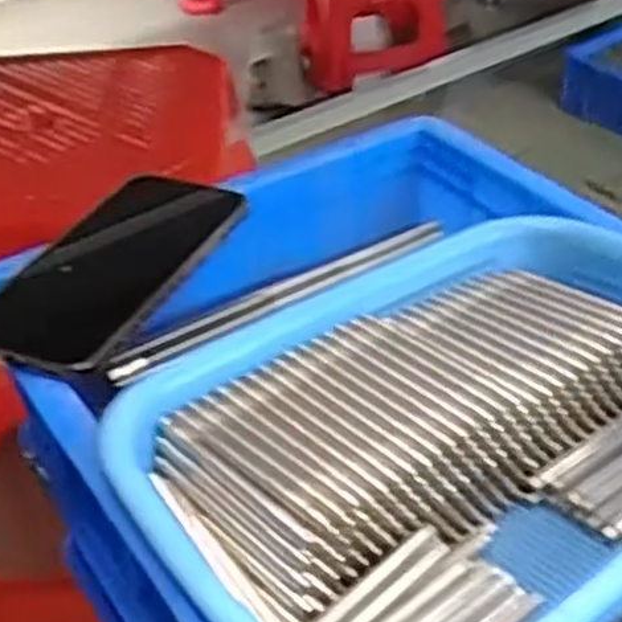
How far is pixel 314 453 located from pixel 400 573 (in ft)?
0.198

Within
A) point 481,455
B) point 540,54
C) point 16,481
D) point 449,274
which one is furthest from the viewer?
point 540,54

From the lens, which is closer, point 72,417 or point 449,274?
point 72,417

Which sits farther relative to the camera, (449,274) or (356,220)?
(356,220)

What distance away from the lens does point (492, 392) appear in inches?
16.71

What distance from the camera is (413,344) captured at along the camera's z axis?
454 millimetres

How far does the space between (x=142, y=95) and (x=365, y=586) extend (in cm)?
57.0

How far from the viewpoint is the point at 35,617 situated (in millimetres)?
772

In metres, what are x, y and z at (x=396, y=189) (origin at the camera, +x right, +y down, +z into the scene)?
(0.054, -0.075, 0.608)

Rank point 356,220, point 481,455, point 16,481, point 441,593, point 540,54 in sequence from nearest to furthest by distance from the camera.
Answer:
1. point 441,593
2. point 481,455
3. point 356,220
4. point 16,481
5. point 540,54

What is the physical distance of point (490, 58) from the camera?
5.810 feet

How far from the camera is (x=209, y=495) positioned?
15.13 inches

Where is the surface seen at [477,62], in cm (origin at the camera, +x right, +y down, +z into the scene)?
(29.9, -44.2, 174.8)

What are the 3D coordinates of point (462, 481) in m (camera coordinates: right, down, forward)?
(0.067, 0.075, 0.411)

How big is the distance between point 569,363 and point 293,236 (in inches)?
8.12

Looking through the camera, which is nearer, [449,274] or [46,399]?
[46,399]

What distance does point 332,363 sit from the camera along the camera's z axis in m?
0.441

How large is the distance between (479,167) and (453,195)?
0.124 ft

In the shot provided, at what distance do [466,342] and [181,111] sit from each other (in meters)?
0.483

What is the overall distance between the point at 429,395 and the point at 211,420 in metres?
0.096

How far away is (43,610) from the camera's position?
2.519 feet

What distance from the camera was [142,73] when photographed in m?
0.797

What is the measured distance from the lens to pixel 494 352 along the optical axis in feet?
1.484
